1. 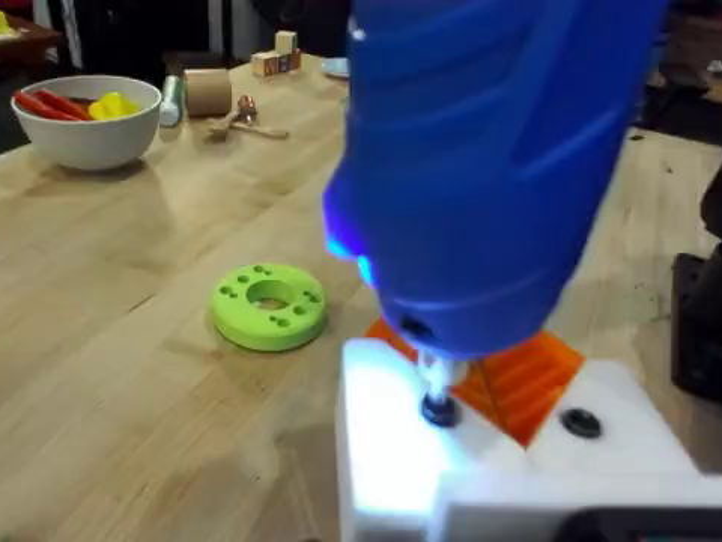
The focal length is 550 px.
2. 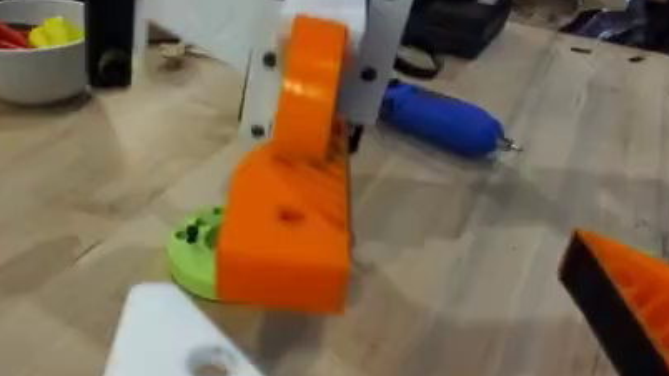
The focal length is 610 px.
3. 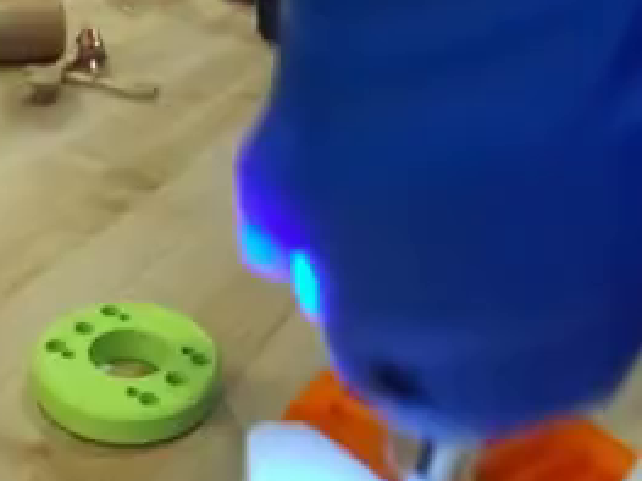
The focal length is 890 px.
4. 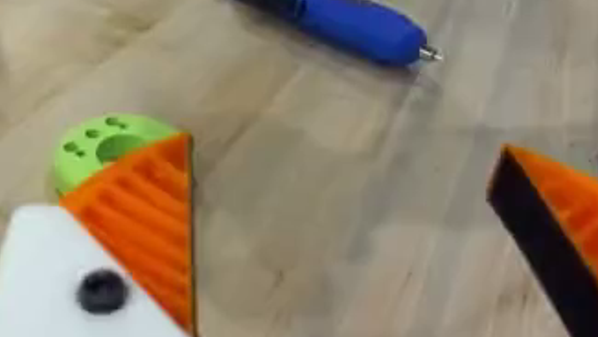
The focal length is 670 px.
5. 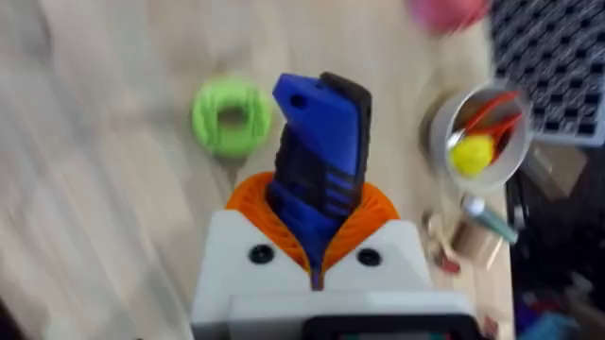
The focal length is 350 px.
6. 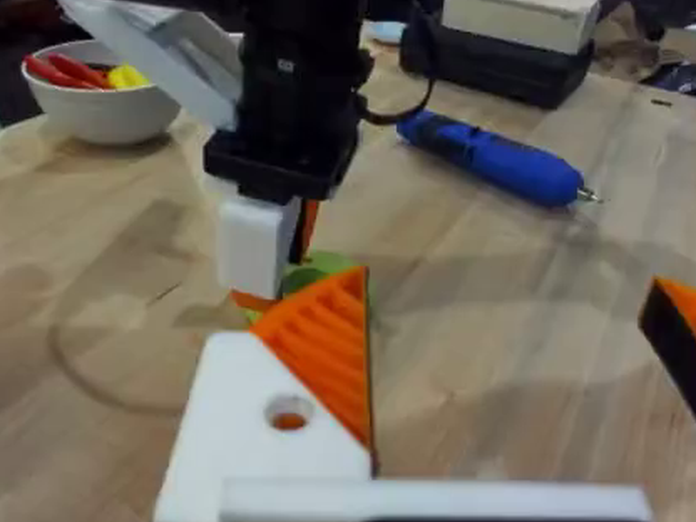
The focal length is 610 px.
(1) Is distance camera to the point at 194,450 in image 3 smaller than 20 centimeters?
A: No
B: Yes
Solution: A
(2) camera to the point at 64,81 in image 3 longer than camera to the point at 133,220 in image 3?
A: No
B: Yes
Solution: B
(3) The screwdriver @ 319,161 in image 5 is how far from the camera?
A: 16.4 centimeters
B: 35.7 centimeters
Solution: A
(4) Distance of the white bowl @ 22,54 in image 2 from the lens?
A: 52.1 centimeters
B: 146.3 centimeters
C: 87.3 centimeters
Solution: A
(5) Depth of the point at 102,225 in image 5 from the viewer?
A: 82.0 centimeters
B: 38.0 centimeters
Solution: B
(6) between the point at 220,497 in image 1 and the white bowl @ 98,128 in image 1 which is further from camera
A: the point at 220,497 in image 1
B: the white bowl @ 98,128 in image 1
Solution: B
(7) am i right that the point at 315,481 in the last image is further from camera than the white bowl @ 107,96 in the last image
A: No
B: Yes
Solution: A
